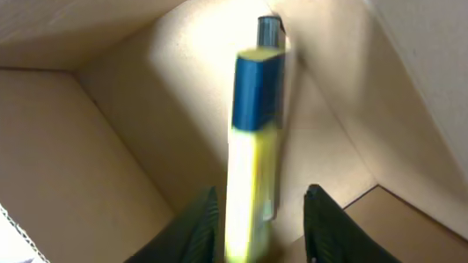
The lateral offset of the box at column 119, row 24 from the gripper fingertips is 75 millimeters to the left.
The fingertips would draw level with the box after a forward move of 82 millimeters.
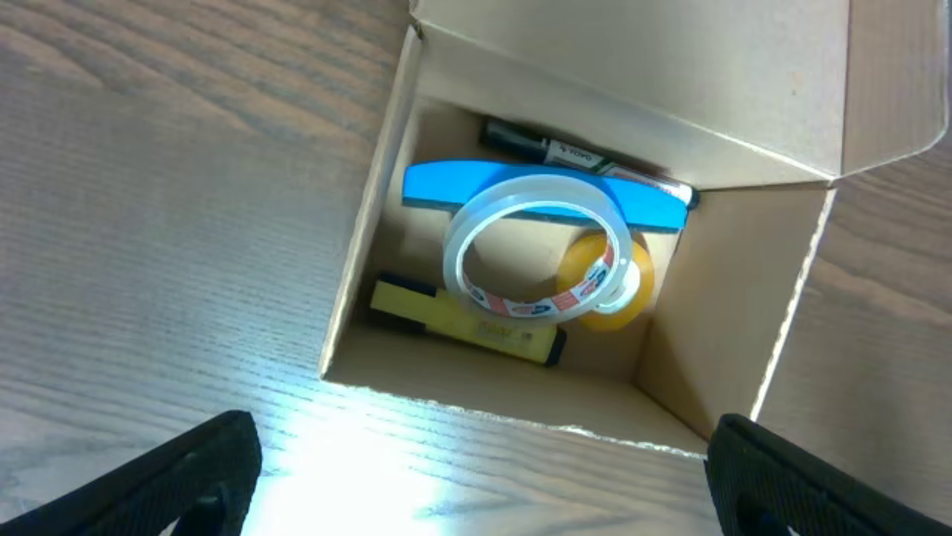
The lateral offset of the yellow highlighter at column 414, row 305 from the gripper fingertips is 35 millimeters to the left.
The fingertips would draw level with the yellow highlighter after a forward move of 156 millimeters.
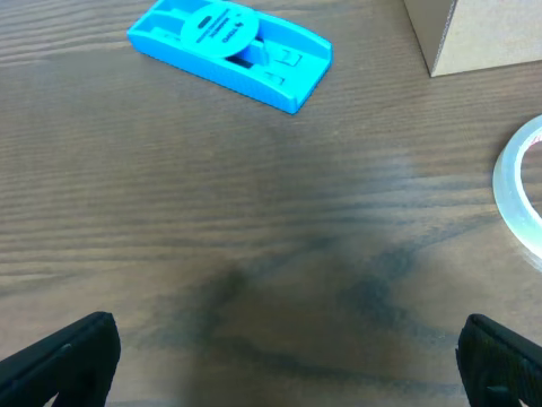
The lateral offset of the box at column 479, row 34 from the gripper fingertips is 113 millimeters to the right.
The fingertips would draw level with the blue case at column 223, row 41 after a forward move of 187 millimeters.
